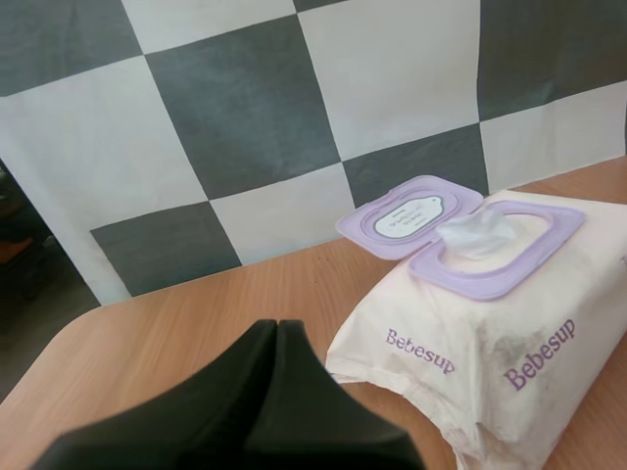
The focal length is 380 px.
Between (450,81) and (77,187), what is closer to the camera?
(450,81)

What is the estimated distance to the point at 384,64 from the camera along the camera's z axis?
0.36 metres

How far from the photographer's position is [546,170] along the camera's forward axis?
0.43m

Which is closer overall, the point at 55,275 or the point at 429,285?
the point at 429,285

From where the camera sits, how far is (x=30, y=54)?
349 mm

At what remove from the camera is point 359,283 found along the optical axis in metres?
0.37

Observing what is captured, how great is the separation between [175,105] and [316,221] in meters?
0.19

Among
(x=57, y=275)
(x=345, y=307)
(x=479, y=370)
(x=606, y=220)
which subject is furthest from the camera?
(x=57, y=275)

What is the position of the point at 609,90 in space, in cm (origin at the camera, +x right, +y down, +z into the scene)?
(30.0, -14.9, 39.2)

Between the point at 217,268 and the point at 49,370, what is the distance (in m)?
0.20

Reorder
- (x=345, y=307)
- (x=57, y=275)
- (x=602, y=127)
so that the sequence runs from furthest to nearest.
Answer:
1. (x=57, y=275)
2. (x=602, y=127)
3. (x=345, y=307)

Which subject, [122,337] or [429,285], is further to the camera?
[122,337]

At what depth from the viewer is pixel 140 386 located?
0.34 metres

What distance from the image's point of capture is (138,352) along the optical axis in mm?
384

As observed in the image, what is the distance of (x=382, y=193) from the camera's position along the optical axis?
0.44 meters

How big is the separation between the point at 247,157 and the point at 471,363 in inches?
11.92

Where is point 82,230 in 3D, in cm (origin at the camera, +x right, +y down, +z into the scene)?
(-27.6, -0.4, 43.9)

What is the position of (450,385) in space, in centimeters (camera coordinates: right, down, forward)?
(6.9, 8.0, 20.0)

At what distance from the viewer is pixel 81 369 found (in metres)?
0.39

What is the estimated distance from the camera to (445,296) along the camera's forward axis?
0.22 metres

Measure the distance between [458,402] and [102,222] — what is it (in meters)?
0.41

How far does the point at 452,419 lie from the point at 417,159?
0.29 metres

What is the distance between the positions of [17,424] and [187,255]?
221mm
